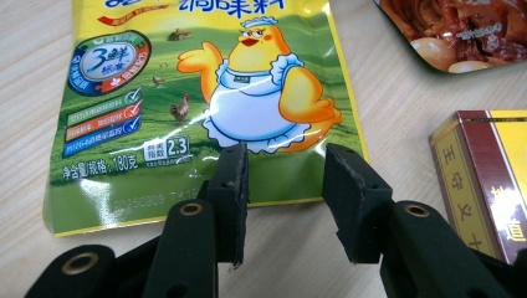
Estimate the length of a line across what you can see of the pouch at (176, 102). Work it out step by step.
Physical size ≈ 12.7 cm
Edges: (58, 119), (349, 79)
Size in pixels = √((349 - 58)² + (119 - 79)²) = 294 px
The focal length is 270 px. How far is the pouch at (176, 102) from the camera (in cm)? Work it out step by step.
Distance from the camera = focal length × physical size / size in pixels = 270 × 12.7 / 294 = 11.7 cm
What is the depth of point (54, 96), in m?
0.150
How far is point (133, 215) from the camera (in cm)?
10.0
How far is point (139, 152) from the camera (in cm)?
10.8
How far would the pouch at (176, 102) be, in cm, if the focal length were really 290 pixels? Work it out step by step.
Distance from the camera = focal length × physical size / size in pixels = 290 × 12.7 / 294 = 12.5 cm
